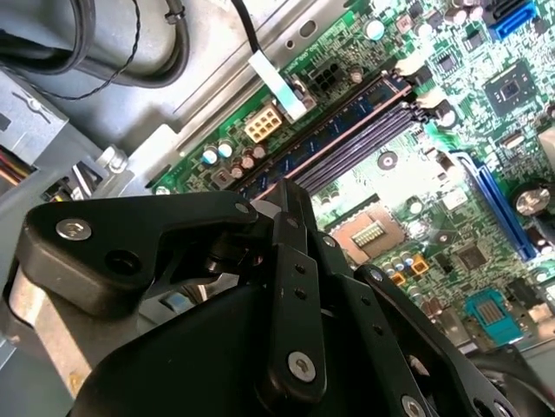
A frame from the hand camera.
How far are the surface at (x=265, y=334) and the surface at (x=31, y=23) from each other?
Approximately 198 mm.
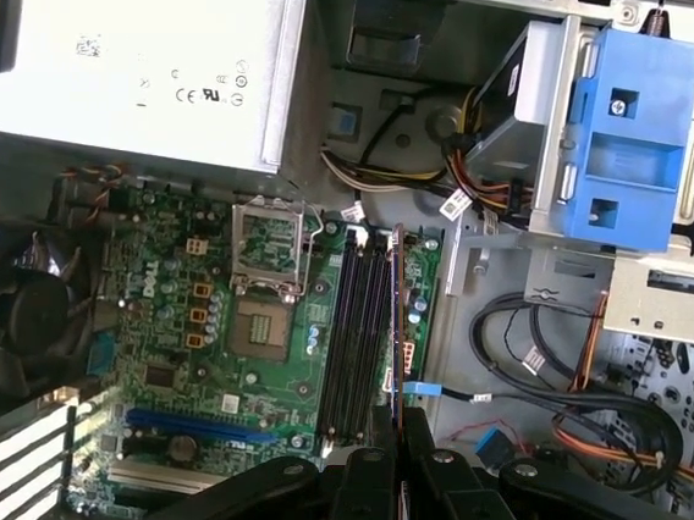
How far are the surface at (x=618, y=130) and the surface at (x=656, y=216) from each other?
Approximately 37 mm.
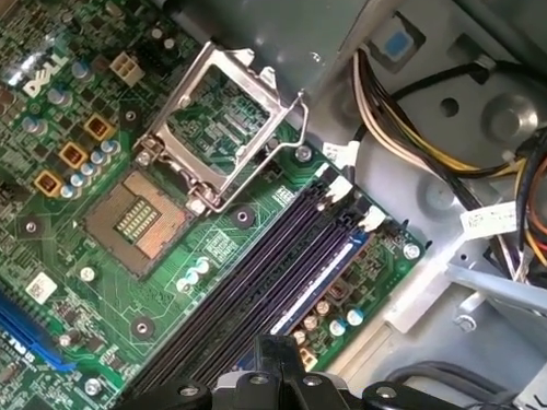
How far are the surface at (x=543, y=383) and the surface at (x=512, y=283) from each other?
Approximately 46 mm.
